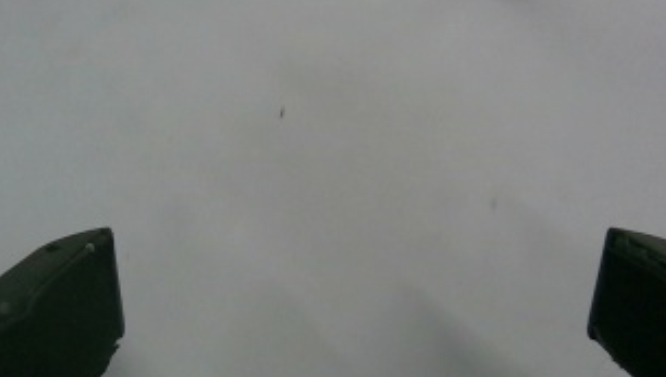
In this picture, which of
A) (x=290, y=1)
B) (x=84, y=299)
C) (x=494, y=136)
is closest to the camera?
(x=84, y=299)

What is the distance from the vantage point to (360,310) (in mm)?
127

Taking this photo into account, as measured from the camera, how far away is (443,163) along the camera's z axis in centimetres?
15.4

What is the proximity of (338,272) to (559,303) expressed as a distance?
6.3cm

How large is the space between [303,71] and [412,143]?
0.151 feet

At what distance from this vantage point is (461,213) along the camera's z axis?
14.6cm

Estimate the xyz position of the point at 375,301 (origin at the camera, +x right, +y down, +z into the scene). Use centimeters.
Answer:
(1.2, 3.1, 12.9)

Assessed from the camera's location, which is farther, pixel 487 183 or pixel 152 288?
pixel 487 183

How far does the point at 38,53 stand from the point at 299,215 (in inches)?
4.24

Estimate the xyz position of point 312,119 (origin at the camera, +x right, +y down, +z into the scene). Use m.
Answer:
(-0.007, -0.022, 0.158)

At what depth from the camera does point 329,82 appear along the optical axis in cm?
16.7

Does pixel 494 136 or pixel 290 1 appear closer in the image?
pixel 494 136

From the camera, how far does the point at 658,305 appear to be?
0.243 feet

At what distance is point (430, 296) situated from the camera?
0.131 meters

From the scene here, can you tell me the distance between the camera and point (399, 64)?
174mm

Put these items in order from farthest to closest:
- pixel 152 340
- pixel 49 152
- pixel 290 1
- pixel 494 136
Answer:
pixel 290 1, pixel 494 136, pixel 49 152, pixel 152 340

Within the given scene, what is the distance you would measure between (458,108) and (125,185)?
0.111 meters

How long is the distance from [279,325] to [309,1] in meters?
0.125

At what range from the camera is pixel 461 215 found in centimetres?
14.5

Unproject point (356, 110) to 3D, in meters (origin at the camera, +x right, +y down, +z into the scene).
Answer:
(0.008, -0.026, 0.161)

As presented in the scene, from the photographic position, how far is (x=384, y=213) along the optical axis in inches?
5.63

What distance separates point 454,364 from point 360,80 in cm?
9.8

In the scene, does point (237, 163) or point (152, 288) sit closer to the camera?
point (152, 288)
